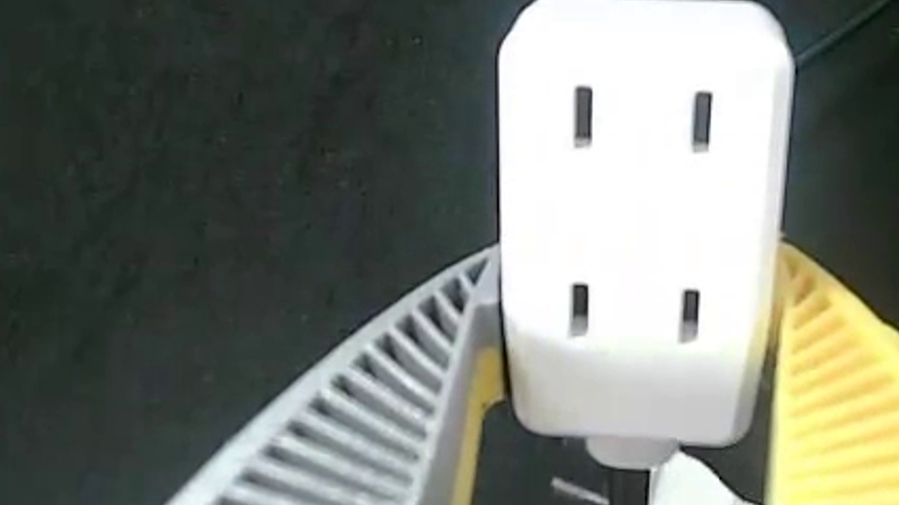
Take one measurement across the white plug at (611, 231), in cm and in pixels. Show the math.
Actual size ≈ 3.2 cm
Endpoints: (500, 231), (777, 231)
Size in the image = 777 - 500 = 277 px
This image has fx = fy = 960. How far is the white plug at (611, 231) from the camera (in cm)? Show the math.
Depth = focal length · actual size / size in the image = 960 · 3.2 / 277 = 11.1 cm
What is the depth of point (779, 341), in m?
0.110
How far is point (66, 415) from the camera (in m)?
0.228
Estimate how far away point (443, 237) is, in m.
0.220
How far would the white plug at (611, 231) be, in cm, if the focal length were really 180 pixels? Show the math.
Depth = focal length · actual size / size in the image = 180 · 3.2 / 277 = 2.1 cm
